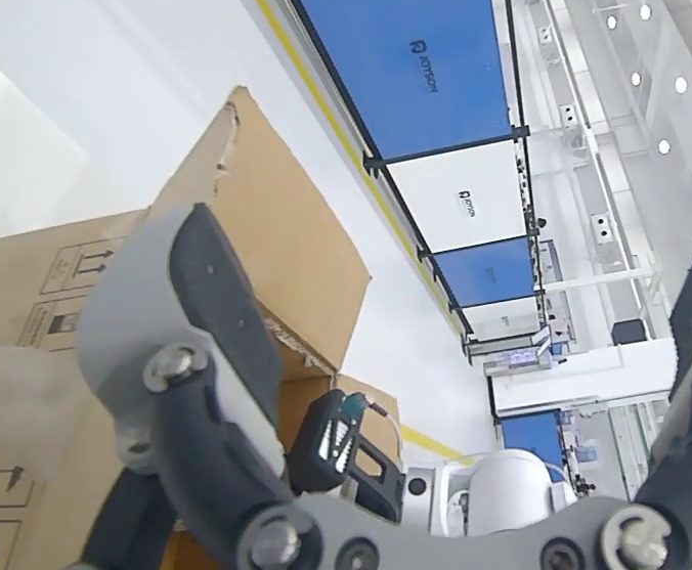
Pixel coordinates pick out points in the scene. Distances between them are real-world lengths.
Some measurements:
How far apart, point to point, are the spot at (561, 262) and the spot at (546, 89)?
9.9 feet.
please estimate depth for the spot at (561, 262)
23.9 feet.
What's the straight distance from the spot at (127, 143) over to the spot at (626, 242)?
24.9 feet.
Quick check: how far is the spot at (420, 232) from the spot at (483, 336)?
8.9 feet.
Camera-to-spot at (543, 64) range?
25.0 feet.
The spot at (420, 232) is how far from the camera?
13.9 feet.
